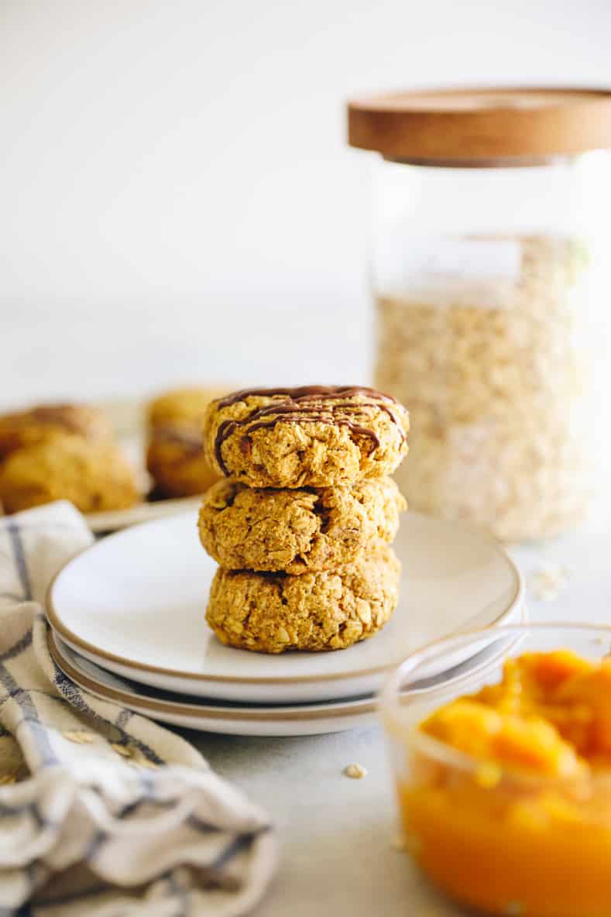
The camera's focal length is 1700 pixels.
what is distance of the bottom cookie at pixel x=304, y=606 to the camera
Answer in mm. 573 millimetres.
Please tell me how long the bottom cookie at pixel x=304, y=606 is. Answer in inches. 2.6 inches.
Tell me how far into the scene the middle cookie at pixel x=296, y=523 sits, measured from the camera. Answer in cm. 56.7 centimetres.
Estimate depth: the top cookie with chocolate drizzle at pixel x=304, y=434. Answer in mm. 560 millimetres.
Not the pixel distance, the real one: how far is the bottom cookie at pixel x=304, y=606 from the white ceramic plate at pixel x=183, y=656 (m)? 0.046 metres.
